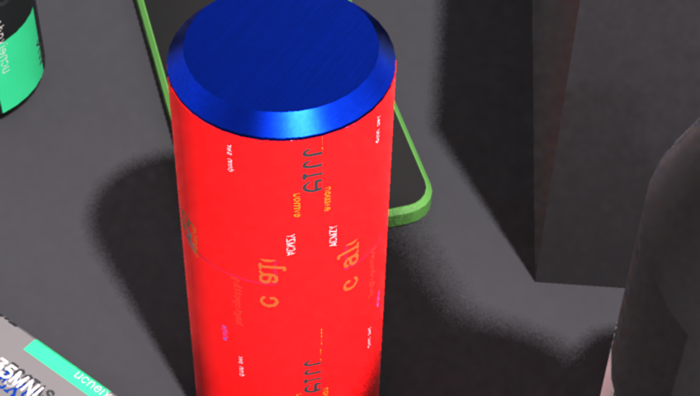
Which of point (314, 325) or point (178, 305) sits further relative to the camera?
point (178, 305)

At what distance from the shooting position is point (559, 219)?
46.1 centimetres

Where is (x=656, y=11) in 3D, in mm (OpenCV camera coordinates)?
(80, -49, 402)

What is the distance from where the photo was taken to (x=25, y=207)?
501 millimetres

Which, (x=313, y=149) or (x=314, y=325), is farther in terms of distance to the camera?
(x=314, y=325)

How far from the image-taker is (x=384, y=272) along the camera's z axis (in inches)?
15.91

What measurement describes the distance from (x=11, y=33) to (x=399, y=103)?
134 mm

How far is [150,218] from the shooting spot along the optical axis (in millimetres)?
499

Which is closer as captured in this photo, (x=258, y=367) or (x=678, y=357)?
(x=678, y=357)

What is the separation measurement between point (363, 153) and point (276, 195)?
0.022 metres

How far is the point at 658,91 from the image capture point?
42.2cm

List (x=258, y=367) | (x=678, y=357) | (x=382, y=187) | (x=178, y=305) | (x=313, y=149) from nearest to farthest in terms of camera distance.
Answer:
(x=678, y=357) < (x=313, y=149) < (x=382, y=187) < (x=258, y=367) < (x=178, y=305)

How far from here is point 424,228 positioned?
19.59 inches

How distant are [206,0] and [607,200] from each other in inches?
7.20

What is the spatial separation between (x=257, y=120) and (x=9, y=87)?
204 millimetres

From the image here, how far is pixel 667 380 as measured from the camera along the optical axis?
0.795 feet

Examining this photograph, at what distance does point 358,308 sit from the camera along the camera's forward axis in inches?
15.53

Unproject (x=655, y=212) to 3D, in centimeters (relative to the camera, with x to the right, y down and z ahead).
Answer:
(4.8, 0.2, 24.4)

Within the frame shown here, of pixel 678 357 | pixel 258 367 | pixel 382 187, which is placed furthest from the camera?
pixel 258 367

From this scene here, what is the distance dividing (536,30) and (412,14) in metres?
0.051

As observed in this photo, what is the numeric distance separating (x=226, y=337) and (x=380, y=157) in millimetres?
68

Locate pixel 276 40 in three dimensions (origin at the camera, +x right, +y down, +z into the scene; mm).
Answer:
(-17, -36, 355)

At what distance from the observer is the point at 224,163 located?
0.349 meters
